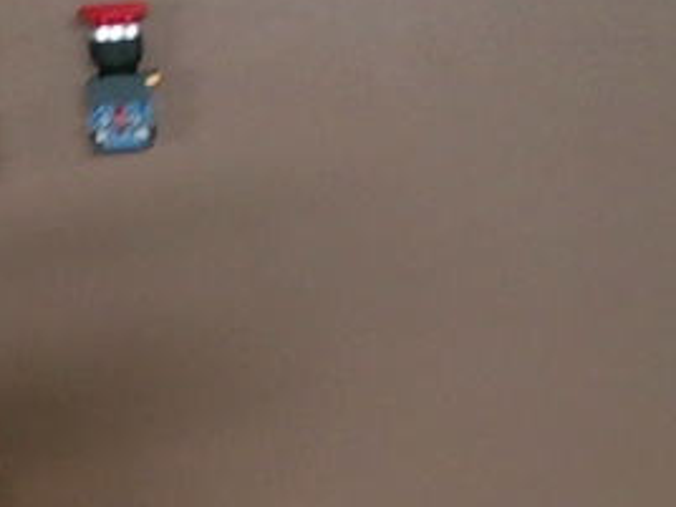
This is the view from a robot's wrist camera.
Q: Would you say the spot at pixel <288, 29> sits under 0.94 meters away from the camera?
(1) Yes
(2) No
A: (1) Yes
Q: i need the depth for the spot at pixel <631, 192>
(1) 0.289 meters
(2) 1.201 meters
(3) 0.589 meters
A: (3) 0.589 meters
Q: What depth would a depth sensor at the camera report for the spot at pixel <578, 278>?
(1) 0.597 meters
(2) 2.455 meters
(3) 0.294 meters
(4) 1.210 meters
A: (1) 0.597 meters
Q: What depth does the camera see the spot at pixel <145, 288> at?
(1) 0.375 meters
(2) 0.248 meters
(3) 0.164 meters
(4) 0.567 meters
A: (4) 0.567 meters
